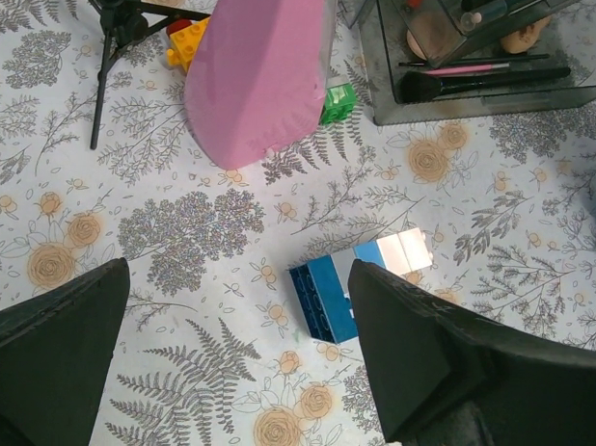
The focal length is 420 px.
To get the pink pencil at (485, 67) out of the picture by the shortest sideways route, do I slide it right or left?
Right.
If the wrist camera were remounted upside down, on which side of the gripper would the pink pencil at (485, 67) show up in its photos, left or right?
Left.
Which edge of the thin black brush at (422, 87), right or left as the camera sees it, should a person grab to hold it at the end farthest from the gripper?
Right.
